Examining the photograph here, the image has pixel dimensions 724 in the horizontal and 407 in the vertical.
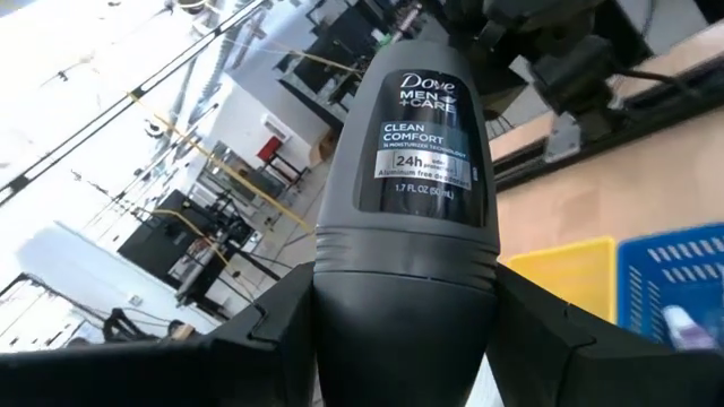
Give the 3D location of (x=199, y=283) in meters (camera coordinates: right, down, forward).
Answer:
(-1.207, 0.552, 2.665)

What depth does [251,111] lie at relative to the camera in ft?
15.444

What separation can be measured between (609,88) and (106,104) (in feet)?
13.776

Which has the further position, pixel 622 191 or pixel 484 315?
pixel 622 191

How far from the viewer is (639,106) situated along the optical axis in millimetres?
465

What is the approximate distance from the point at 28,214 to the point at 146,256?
1495 mm

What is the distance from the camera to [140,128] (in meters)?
3.782

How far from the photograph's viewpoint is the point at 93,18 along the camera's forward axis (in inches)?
124.68

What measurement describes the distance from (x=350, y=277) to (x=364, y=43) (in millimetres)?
5040

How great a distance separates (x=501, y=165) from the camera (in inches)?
25.39

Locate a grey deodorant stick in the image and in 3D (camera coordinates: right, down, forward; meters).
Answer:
(407, 182), at (0.010, -0.006, 0.090)

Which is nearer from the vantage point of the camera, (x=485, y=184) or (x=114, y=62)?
(x=485, y=184)

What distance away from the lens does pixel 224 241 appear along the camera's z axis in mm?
2794

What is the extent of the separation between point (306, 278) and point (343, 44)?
4957 millimetres

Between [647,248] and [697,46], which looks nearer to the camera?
[647,248]

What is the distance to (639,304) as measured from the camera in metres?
0.297

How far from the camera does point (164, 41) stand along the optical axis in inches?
144.74

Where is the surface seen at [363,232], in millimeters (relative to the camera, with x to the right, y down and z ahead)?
(0, 6, 86)
